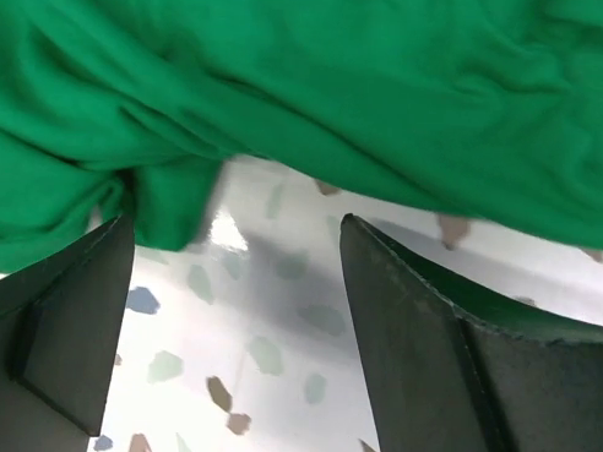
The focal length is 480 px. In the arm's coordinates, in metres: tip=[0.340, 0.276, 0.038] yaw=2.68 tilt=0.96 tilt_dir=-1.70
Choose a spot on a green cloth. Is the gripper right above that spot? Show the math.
Green cloth: pixel (68, 39)
Where the gripper would land: (266, 221)
Error right in the image ≈ -0.051 m
Error up in the image ≈ 0.060 m
Image right, in the arm's axes = (cos(yaw), sin(yaw)) = (cos(2.68), sin(2.68)) = (-0.895, 0.445)
Image up, in the arm's axes = (-sin(yaw), cos(yaw)) = (-0.445, -0.895)
Move = error right × image right + error up × image up = -0.051 × (-0.895, 0.445) + 0.060 × (-0.445, -0.895) = (0.019, -0.076) m
Target = tip + move = (0.340, 0.276) + (0.019, -0.076) = (0.359, 0.200) m
Length of the move = √(0.019² + (-0.076)²) = 0.078 m
Lined up (within 0.02 m)? 0.078 ≥ 0.02, so no
